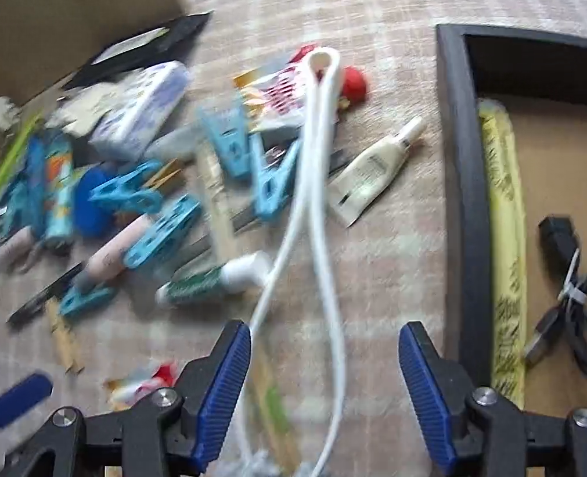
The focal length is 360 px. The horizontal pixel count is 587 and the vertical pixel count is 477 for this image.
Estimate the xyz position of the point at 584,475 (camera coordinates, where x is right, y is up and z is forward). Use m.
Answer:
(0.057, -0.049, 0.041)

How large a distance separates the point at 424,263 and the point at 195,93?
20.2 cm

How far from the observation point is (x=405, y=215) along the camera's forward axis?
17.6cm

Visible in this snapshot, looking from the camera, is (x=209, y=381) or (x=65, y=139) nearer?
(x=209, y=381)

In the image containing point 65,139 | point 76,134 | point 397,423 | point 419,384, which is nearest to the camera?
point 419,384

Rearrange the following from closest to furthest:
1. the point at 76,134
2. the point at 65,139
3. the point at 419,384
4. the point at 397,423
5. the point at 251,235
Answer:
the point at 419,384
the point at 397,423
the point at 251,235
the point at 76,134
the point at 65,139

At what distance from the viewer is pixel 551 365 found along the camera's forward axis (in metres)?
0.129

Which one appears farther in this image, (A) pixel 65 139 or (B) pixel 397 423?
(A) pixel 65 139

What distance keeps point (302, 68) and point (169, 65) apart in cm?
10.5

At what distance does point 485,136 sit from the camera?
160mm

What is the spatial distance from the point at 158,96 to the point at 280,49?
9.4 centimetres

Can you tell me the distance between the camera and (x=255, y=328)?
0.571 ft

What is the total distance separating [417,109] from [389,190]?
2.17 inches

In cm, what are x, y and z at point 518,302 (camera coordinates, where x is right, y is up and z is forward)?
(10.1, -3.0, 13.6)

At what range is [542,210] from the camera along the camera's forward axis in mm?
150

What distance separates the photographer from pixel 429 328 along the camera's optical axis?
0.157 m

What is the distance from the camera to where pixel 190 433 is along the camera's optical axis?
0.069 m

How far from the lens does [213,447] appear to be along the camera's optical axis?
7.2 centimetres

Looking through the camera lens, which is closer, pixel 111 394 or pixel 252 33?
pixel 111 394

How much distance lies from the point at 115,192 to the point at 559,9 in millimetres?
357

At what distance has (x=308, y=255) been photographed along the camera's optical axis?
7.31 inches

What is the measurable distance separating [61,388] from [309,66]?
0.285 m

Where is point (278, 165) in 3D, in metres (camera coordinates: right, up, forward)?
(-0.008, 0.039, 0.189)
